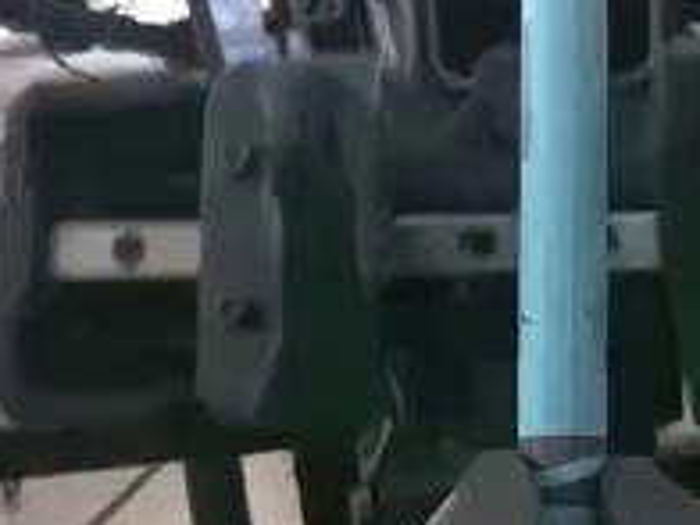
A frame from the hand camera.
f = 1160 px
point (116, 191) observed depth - 8.5 in
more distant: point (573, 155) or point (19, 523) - point (19, 523)
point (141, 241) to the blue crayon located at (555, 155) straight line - 4.4 in
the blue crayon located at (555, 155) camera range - 4.1 in
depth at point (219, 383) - 6.8 in
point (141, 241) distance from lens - 8.0 in
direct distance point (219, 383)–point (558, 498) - 3.3 in
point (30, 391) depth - 7.8 in
